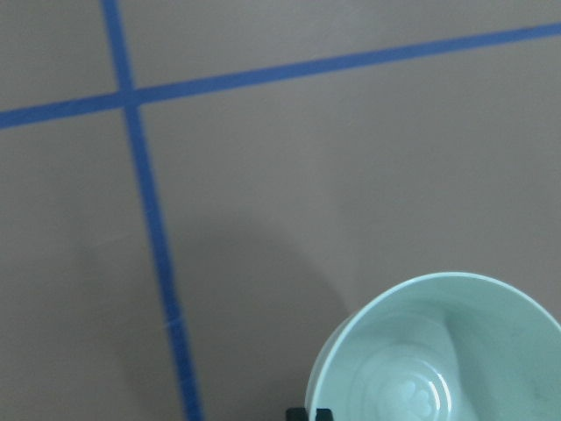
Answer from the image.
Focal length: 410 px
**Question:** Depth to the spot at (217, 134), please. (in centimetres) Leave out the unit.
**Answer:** 26.2

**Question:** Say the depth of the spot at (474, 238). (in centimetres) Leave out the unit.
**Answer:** 28.9

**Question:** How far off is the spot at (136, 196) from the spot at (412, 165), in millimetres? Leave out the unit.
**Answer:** 186

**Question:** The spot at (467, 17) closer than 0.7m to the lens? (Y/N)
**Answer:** Y.

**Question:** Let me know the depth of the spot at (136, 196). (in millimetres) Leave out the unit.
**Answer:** 248

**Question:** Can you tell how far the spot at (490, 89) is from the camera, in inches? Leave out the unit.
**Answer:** 12.1

